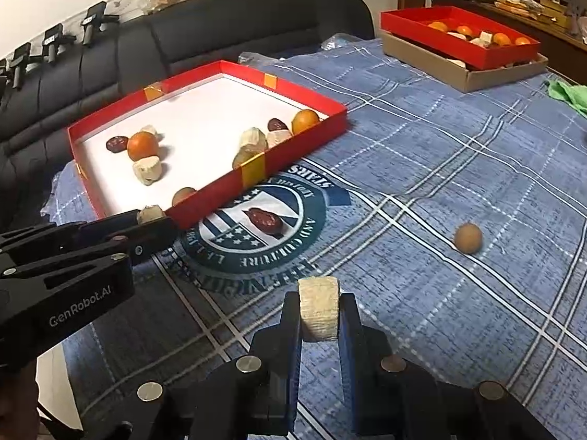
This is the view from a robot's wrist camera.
Tell me how long the pale cut chunk is, end to end.
(a) 4 cm (b) 2 cm
=> (b)
Could you tell me how far apart the pale cut chunk at [319, 315] and the small brown round fruit at [469, 236] really are?
(a) 7 cm (b) 15 cm
=> (b)
Which of the two, the pale cut chunk or the blue plaid tablecloth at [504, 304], is further from the camera?
(a) the pale cut chunk (b) the blue plaid tablecloth
=> (b)
